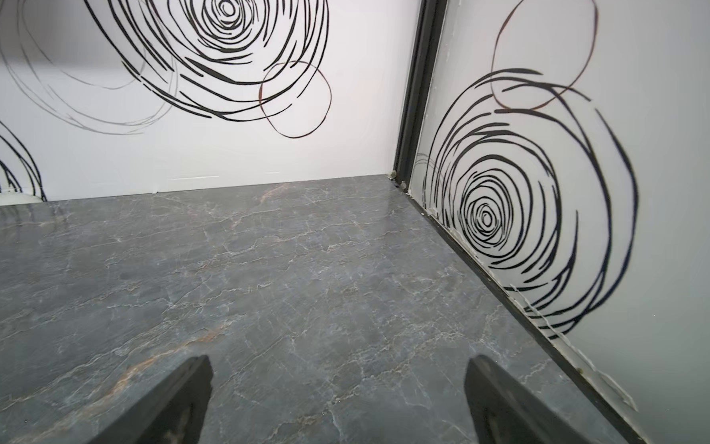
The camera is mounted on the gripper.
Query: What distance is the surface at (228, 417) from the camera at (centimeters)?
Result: 18.5 centimeters
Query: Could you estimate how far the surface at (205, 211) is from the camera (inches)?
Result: 14.9 inches
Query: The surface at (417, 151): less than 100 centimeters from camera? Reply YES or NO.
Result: YES
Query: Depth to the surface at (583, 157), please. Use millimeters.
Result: 267 millimeters
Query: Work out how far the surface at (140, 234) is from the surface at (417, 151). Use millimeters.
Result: 466 millimeters
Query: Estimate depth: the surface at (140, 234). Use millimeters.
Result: 326 millimeters
